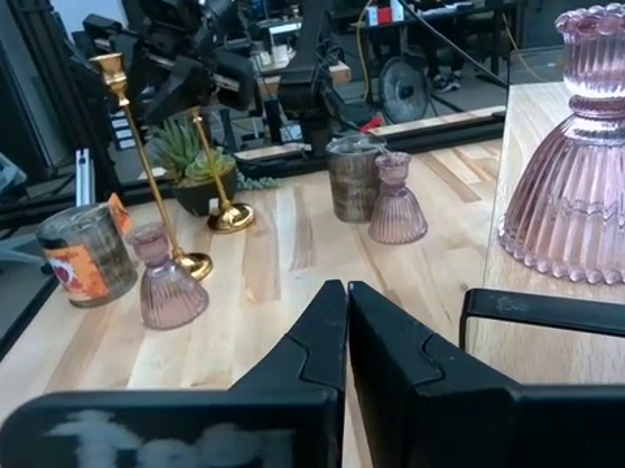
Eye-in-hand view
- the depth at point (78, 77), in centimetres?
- Roughly 60.6cm
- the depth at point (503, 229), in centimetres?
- Roughly 19.2cm
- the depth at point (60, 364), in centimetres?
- Roughly 38.2cm
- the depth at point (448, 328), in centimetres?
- Roughly 34.8cm
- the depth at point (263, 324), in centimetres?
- Roughly 38.9cm
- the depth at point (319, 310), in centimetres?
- Roughly 8.8cm
